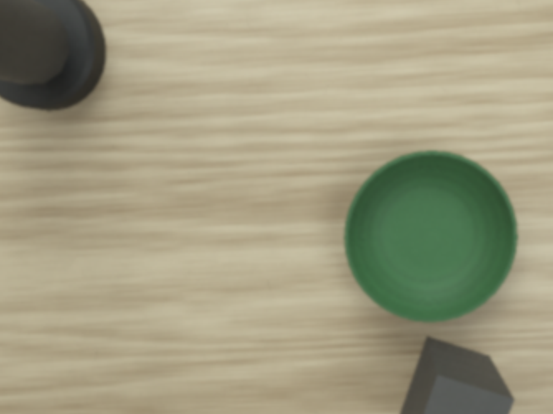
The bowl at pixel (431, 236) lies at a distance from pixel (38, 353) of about 32.1 centimetres.
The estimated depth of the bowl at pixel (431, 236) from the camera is 39.8 centimetres.
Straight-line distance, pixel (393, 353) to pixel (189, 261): 17.3 centimetres.
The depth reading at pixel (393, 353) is 41.4 centimetres.
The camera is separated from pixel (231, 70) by 42.0 centimetres.
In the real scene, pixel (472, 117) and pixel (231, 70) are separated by 17.9 centimetres, point to point.
